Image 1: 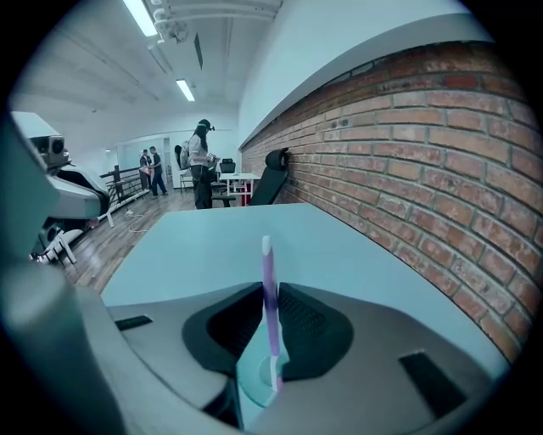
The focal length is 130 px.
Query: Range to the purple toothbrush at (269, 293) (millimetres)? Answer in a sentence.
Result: The distance from the camera to the purple toothbrush at (269, 293) is 98 millimeters.
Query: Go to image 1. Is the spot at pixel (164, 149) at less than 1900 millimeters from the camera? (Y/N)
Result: N
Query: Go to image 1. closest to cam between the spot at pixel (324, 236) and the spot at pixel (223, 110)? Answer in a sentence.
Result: In the comparison between the spot at pixel (324, 236) and the spot at pixel (223, 110), the closer to the camera is the spot at pixel (324, 236).
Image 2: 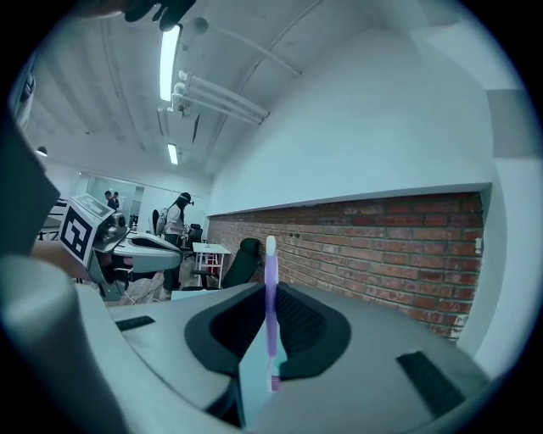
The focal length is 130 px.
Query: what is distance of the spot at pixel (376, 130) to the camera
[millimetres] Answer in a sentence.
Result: The depth of the spot at pixel (376, 130) is 441 millimeters.
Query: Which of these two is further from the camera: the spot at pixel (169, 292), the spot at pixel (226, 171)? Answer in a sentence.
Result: Checking the spot at pixel (169, 292) against the spot at pixel (226, 171), the farther from the camera turns out to be the spot at pixel (226, 171).
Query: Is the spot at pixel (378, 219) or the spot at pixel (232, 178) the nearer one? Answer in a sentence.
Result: Between the spot at pixel (232, 178) and the spot at pixel (378, 219), the nearer to the camera turns out to be the spot at pixel (378, 219).
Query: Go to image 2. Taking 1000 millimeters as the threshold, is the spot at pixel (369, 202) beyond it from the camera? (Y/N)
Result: N
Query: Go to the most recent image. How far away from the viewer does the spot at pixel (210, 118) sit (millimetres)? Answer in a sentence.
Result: The estimated depth of the spot at pixel (210, 118) from the camera is 2016 millimeters.
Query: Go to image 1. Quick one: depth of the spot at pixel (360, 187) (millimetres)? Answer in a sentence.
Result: The camera's distance to the spot at pixel (360, 187) comes out to 424 millimeters.
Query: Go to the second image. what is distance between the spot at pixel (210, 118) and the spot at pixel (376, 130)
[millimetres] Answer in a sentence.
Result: The actual distance between the spot at pixel (210, 118) and the spot at pixel (376, 130) is close to 2760 millimeters.
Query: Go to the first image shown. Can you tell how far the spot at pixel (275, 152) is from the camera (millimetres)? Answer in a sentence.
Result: The spot at pixel (275, 152) has a depth from the camera of 927 millimeters.
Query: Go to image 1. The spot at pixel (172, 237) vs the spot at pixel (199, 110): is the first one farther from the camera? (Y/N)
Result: N
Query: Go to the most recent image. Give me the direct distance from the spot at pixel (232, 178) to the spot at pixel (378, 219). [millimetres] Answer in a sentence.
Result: Between the spot at pixel (232, 178) and the spot at pixel (378, 219), the distance is 2256 millimeters.
